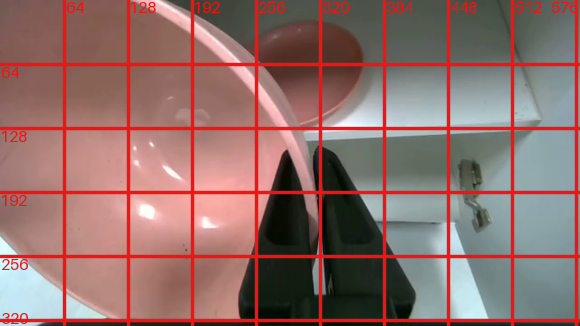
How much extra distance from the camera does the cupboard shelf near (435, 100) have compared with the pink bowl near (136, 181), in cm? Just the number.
13.4
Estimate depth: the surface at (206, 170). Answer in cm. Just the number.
16.6
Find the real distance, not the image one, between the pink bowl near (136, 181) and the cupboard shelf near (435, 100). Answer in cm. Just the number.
28.2
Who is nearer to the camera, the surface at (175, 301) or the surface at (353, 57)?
surface at (175, 301)
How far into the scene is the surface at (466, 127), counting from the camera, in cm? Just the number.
28.6
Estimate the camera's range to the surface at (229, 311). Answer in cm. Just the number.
13.8
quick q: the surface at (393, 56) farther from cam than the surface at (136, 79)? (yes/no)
yes
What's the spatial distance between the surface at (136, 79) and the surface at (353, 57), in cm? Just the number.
24.8
